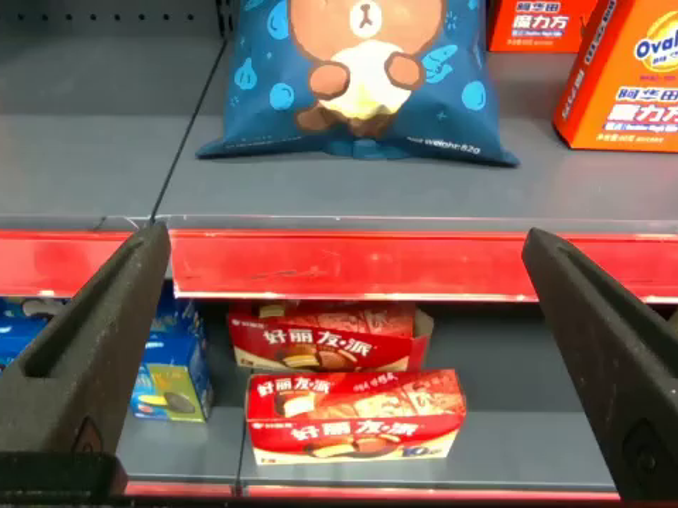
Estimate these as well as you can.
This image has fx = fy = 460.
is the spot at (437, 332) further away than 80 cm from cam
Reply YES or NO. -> NO.
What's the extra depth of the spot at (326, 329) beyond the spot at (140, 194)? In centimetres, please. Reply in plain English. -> The spot at (326, 329) is farther from the camera than the spot at (140, 194) by 26.0 cm.
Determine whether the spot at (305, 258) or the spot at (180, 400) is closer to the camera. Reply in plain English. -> When the spot at (305, 258) and the spot at (180, 400) are compared by distance to the camera, the closer is the spot at (305, 258).
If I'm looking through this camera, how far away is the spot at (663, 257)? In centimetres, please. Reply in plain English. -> The z-distance from the camera to the spot at (663, 257) is 27.5 cm.
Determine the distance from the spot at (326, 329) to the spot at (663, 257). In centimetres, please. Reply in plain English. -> The Euclidean distance from the spot at (326, 329) to the spot at (663, 257) measures 34.2 cm.
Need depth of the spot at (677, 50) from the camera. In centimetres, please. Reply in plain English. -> Judging by eye, the spot at (677, 50) is 28.0 cm from the camera.
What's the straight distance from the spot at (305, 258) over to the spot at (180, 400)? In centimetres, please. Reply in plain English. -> The spot at (305, 258) and the spot at (180, 400) are 35.3 cm apart.
